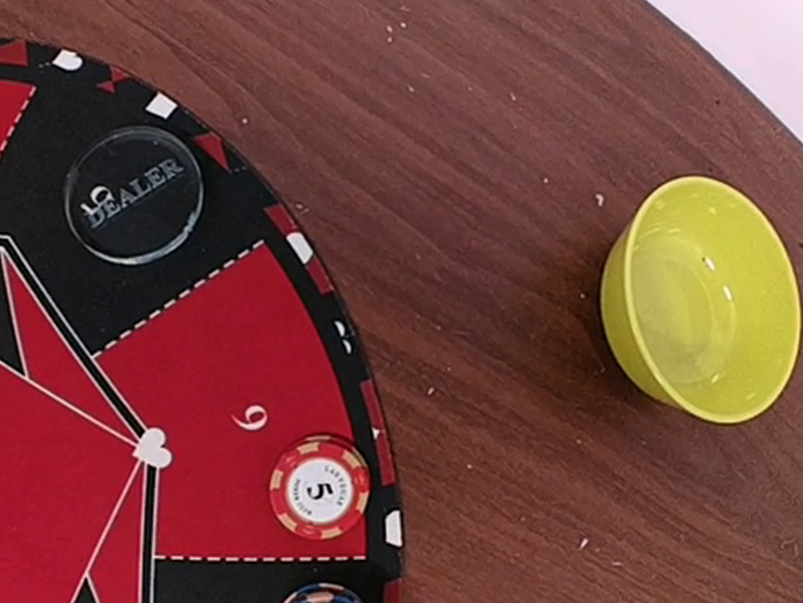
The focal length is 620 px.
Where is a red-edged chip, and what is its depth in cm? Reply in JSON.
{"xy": [322, 481], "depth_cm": 24.3}
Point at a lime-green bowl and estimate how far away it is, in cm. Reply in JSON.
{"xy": [699, 286], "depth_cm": 28.6}
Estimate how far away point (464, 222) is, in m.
0.282
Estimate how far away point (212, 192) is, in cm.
26.0
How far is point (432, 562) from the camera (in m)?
0.253
